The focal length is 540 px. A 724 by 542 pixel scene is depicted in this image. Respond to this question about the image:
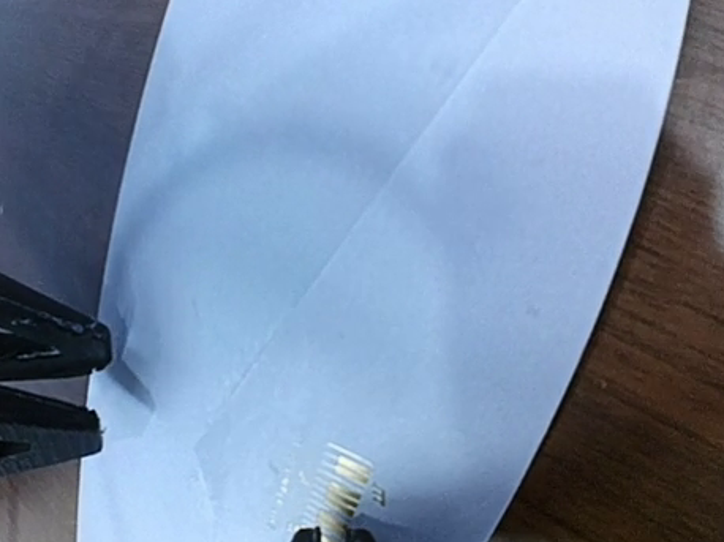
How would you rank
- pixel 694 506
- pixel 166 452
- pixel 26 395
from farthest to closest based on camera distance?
pixel 166 452, pixel 26 395, pixel 694 506

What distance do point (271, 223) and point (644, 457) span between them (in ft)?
0.26

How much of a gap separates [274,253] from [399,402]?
3.7cm

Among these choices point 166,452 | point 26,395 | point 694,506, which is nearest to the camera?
point 694,506

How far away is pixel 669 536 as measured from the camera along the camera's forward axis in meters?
0.07

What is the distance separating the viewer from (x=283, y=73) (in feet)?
0.33

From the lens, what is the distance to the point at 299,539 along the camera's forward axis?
0.280ft

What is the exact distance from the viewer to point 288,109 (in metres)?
0.10

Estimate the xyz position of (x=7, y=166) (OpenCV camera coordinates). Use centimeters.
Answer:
(-13.4, -4.0, 16.9)

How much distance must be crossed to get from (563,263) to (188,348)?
82mm

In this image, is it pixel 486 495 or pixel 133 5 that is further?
pixel 133 5

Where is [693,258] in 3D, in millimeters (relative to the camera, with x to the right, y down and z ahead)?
(47, -2, 66)

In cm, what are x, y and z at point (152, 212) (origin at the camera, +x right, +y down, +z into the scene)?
(-5.0, -1.4, 12.2)

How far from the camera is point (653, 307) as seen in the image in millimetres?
69

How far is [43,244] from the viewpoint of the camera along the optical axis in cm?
15.3

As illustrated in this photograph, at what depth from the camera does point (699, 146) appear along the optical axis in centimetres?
6.5

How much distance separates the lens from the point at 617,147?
2.79 inches

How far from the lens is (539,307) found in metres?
0.08

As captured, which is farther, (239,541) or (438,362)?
(239,541)

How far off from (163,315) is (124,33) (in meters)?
0.08

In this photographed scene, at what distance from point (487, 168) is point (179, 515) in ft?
0.36

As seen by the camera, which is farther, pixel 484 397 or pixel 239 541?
pixel 239 541

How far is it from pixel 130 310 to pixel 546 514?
106mm
